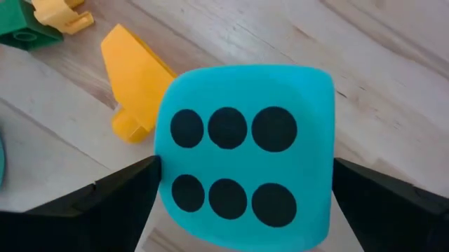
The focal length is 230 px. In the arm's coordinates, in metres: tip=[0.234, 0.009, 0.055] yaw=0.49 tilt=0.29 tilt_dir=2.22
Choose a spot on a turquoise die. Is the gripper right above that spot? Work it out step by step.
Turquoise die: pixel (242, 157)
Going straight down, the gripper lands at: (246, 165)
Error right in the image ≈ -0.002 m
Error up in the image ≈ 0.007 m
Image right, in the arm's axes = (cos(yaw), sin(yaw)) = (cos(0.49), sin(0.49)) = (0.882, 0.471)
Image up, in the arm's axes = (-sin(yaw), cos(yaw)) = (-0.471, 0.882)
Move = error right · image right + error up · image up = -0.002 · (0.882, 0.471) + 0.007 · (-0.471, 0.882) = (-0.005, 0.005) m
Target = tip + move = (0.234, 0.009) + (-0.005, 0.005) = (0.229, 0.014) m
Distance to move = √((-0.005)² + 0.005²) = 0.007 m
Lined up (within 0.02 m)? 0.007 < 0.02, so yes
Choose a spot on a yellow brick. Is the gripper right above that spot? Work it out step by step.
Yellow brick: pixel (137, 77)
Going straight down, the gripper lands at: (246, 165)
Error right in the image ≈ -0.068 m
Error up in the image ≈ 0.047 m
Image right, in the arm's axes = (cos(yaw), sin(yaw)) = (cos(0.49), sin(0.49)) = (0.882, 0.471)
Image up, in the arm's axes = (-sin(yaw), cos(yaw)) = (-0.471, 0.882)
Move = error right · image right + error up · image up = -0.068 · (0.882, 0.471) + 0.047 · (-0.471, 0.882) = (-0.082, 0.009) m
Target = tip + move = (0.234, 0.009) + (-0.082, 0.009) = (0.152, 0.018) m
Distance to move = √((-0.082)² + 0.009²) = 0.082 m
Lined up (within 0.02 m)? 0.082 ≥ 0.02, so no
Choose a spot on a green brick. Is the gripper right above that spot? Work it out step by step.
Green brick: pixel (24, 31)
Going straight down, the gripper lands at: (246, 165)
Error right in the image ≈ -0.149 m
Error up in the image ≈ 0.080 m
Image right, in the arm's axes = (cos(yaw), sin(yaw)) = (cos(0.49), sin(0.49)) = (0.882, 0.471)
Image up, in the arm's axes = (-sin(yaw), cos(yaw)) = (-0.471, 0.882)
Move = error right · image right + error up · image up = -0.149 · (0.882, 0.471) + 0.080 · (-0.471, 0.882) = (-0.169, 0.000) m
Target = tip + move = (0.234, 0.009) + (-0.169, 0.000) = (0.065, 0.009) m
Distance to move = √((-0.169)² + 0.000²) = 0.169 m
Lined up (within 0.02 m)? 0.169 ≥ 0.02, so no
